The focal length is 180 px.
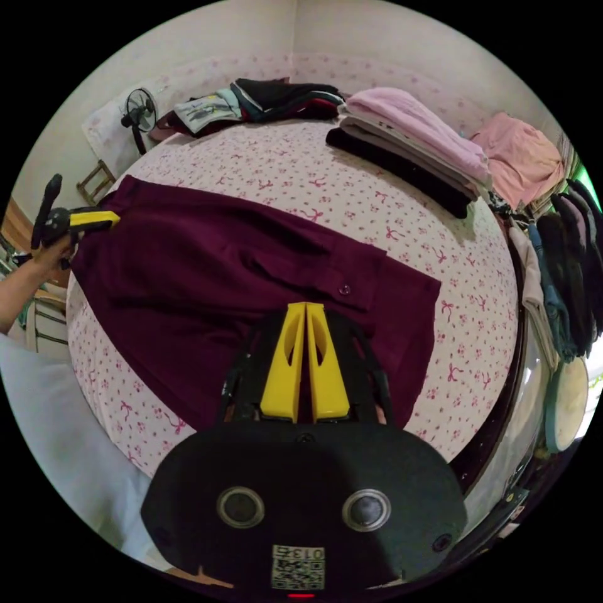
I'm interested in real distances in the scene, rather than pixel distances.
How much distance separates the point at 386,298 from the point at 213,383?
22.7cm

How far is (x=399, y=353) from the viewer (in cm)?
18.8

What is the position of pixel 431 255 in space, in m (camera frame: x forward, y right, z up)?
(0.244, 0.216, 0.084)

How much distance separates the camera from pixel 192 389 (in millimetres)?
160

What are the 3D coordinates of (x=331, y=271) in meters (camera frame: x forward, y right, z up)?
(0.210, 0.035, 0.042)

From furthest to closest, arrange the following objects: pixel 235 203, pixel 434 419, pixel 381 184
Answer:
1. pixel 381 184
2. pixel 235 203
3. pixel 434 419

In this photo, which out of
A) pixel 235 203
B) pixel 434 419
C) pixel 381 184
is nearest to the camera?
pixel 434 419

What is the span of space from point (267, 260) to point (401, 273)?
180 mm

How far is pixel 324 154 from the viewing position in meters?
0.322

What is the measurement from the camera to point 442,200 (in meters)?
0.280

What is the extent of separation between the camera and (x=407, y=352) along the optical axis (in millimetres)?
188

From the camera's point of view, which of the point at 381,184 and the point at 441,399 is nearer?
the point at 441,399

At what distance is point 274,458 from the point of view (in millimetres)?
39

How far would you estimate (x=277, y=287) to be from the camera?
0.647ft

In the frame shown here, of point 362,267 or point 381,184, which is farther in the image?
point 381,184

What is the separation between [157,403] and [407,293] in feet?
1.207

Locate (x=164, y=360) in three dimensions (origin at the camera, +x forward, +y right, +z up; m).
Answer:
(0.166, -0.166, -0.066)

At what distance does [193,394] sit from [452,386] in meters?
0.339

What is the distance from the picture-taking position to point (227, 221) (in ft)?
0.755

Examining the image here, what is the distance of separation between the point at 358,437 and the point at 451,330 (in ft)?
0.858

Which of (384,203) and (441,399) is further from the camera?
(384,203)

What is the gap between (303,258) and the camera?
0.218 m

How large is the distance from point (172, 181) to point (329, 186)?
375mm
